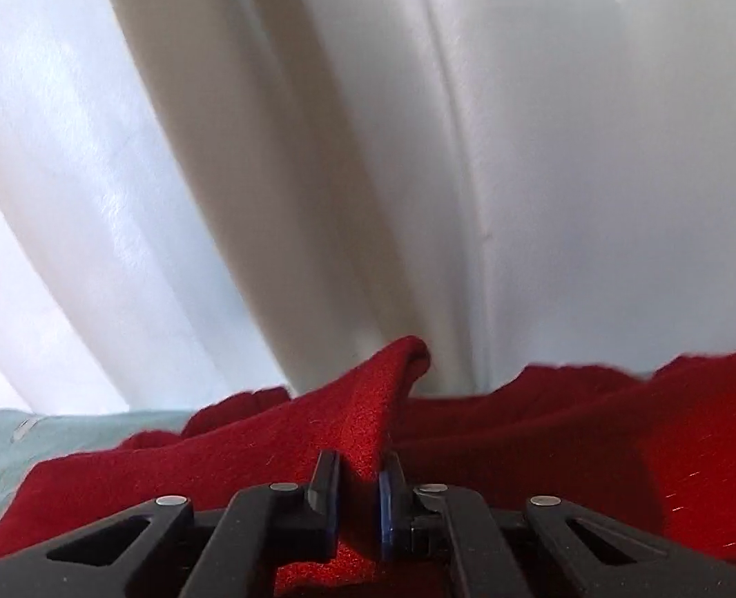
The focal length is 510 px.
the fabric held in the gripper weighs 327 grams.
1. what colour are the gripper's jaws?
black, or very dark grey
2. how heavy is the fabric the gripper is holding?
the fabric weighs 327 grams.
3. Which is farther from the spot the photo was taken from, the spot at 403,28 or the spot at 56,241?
spot at 56,241
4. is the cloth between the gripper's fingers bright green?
no, it's red
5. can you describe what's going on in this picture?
a two-fingered gripper is pinching a fold of soft fabric that's spread out in front of it. behind that, pale hanging material that looks like a curtain fills the background, with light coming through on the left.
